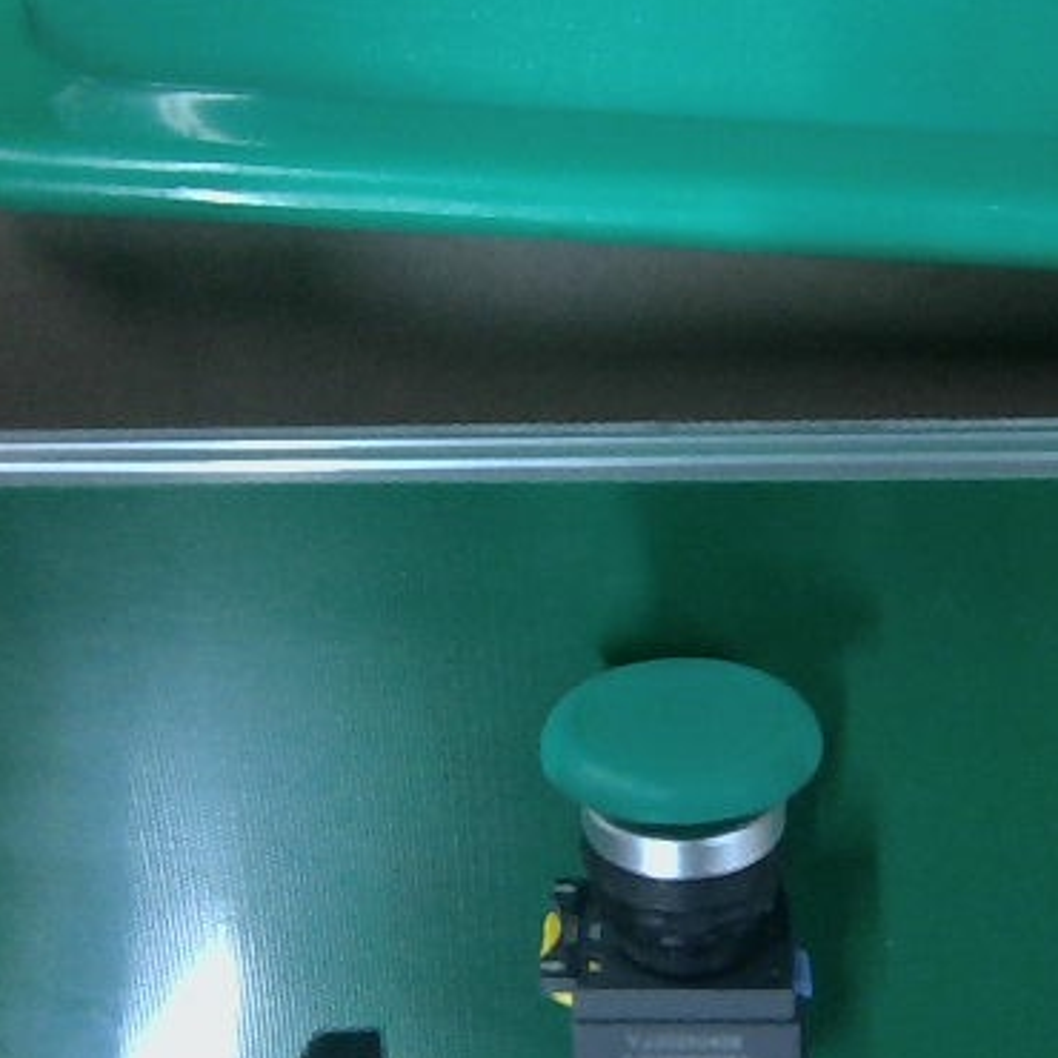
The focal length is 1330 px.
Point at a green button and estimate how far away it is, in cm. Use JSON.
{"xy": [673, 742], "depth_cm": 18.7}
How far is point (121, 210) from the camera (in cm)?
22.0
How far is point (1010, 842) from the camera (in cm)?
20.6
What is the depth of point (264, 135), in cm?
22.5
